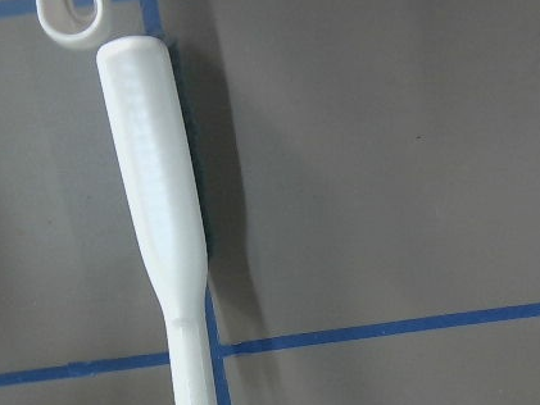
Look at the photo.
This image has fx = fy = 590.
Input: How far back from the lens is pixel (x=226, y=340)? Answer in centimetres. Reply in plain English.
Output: The distance from the camera to pixel (x=226, y=340) is 41.1 centimetres.
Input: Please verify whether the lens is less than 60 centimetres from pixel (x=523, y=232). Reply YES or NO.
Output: YES
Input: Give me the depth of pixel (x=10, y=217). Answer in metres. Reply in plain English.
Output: Relative to the camera, pixel (x=10, y=217) sits at a depth of 0.394 metres.
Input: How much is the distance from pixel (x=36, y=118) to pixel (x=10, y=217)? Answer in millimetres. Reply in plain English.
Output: The estimated distance from pixel (x=10, y=217) to pixel (x=36, y=118) is 68 millimetres.
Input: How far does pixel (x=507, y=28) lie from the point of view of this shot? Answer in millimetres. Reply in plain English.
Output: The distance between the lens and pixel (x=507, y=28) is 353 millimetres.
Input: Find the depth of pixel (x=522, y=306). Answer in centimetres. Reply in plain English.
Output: The depth of pixel (x=522, y=306) is 39.7 centimetres.
